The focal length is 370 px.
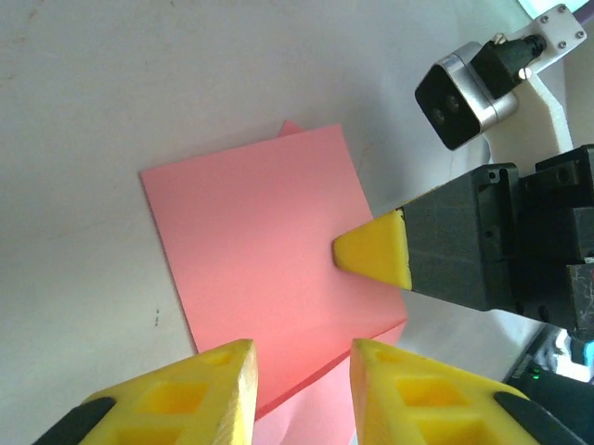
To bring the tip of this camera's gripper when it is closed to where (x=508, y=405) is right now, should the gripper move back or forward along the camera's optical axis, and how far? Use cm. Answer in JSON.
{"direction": "back", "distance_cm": 3.3}

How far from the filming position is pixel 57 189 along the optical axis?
12.2 cm

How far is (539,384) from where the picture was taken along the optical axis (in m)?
0.366

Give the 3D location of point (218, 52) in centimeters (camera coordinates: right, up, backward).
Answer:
(-3.4, 7.4, -15.8)

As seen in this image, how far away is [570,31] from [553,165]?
0.061 metres

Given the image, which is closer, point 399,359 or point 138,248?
point 399,359

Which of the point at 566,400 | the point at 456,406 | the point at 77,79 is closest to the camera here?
the point at 456,406

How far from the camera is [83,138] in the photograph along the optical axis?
127mm

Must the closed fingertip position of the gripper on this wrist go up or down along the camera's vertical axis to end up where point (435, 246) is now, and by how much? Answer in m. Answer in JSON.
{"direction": "up", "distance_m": 0.025}

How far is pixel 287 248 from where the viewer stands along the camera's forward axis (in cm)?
18.1

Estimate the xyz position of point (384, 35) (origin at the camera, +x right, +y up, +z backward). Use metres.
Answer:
(0.055, 0.119, -0.230)

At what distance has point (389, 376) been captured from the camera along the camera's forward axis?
0.231 feet

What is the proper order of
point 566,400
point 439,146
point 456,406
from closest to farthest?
1. point 456,406
2. point 439,146
3. point 566,400

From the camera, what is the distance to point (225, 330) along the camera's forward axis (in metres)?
0.163

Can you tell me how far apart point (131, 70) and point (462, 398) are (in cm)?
14.6

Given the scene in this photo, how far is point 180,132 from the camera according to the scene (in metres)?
0.149

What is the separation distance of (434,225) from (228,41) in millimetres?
120

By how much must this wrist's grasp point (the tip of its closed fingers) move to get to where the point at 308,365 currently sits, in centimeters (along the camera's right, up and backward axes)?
(0.4, -3.7, -8.8)

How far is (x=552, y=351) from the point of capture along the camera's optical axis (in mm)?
437

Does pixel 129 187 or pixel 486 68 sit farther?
pixel 486 68

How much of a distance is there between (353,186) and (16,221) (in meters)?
0.152

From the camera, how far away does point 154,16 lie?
14.0 centimetres

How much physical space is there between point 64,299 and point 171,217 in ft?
0.154

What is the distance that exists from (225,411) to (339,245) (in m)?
0.124

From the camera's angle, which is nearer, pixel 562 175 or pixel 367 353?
pixel 367 353

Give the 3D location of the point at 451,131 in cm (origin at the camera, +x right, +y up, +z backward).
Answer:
(8.1, 4.8, -19.1)

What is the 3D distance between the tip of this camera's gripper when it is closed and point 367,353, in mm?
20
